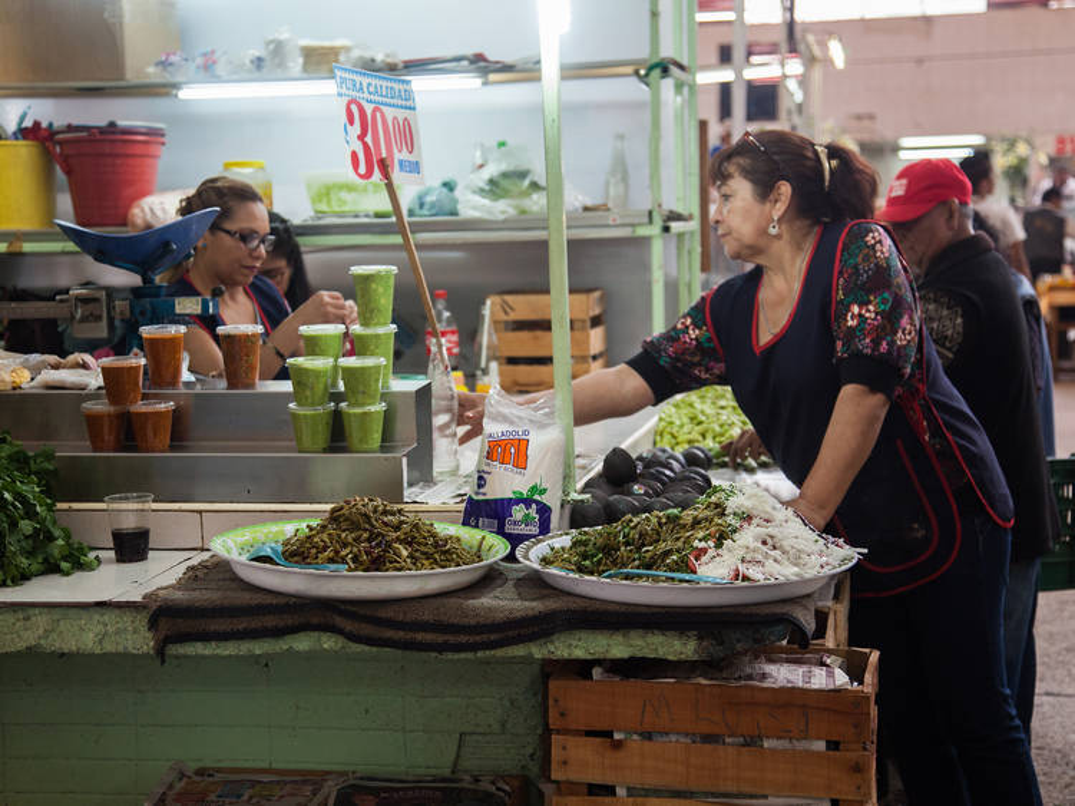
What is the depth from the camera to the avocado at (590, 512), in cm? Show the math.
Edges: (570, 514), (605, 514)
True size parallel to the image plane ≈ 7.5 cm
Size in the image = 605 - 570 = 35 px
Focal length ≈ 1170 px
Distance from the camera = focal length * true size / size in the image = 1170 * 7.5 / 35 = 250.7 cm
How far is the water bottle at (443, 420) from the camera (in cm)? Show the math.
Edges: (436, 346), (444, 480)
True size parallel to the image plane ≈ 31.7 cm
Size in the image = sqrt((444 - 436)^2 + (480 - 346)^2) = 134 px
Distance from the camera = focal length * true size / size in the image = 1170 * 31.7 / 134 = 276.8 cm
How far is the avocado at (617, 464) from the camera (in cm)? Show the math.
Edges: (619, 446), (619, 487)
True size parallel to the image plane ≈ 9.8 cm
Size in the image = 487 - 446 = 41 px
Distance from the camera = focal length * true size / size in the image = 1170 * 9.8 / 41 = 279.7 cm
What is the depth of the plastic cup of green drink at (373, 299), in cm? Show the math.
Edges: (373, 265), (373, 327)
True size parallel to the image plane ≈ 13.9 cm
Size in the image = 327 - 265 = 62 px
Distance from the camera = focal length * true size / size in the image = 1170 * 13.9 / 62 = 262.3 cm
